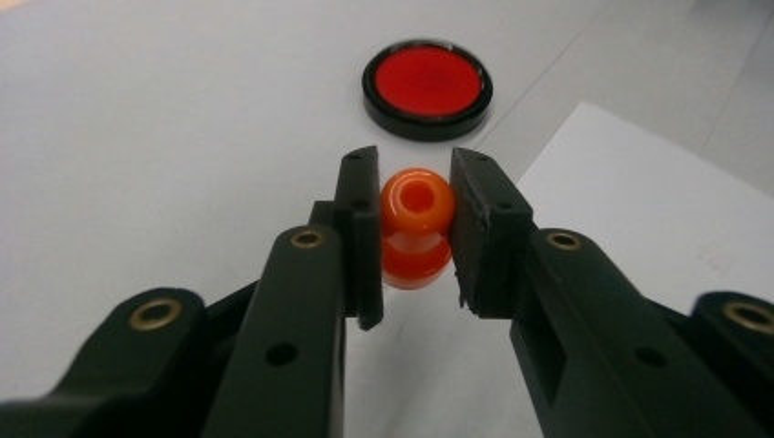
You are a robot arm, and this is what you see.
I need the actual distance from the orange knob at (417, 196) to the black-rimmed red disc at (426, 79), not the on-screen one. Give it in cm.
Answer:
12.3
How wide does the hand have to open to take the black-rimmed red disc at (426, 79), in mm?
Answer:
66
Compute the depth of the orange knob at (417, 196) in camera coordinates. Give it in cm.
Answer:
10.6
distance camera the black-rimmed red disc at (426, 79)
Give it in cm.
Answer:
20.8
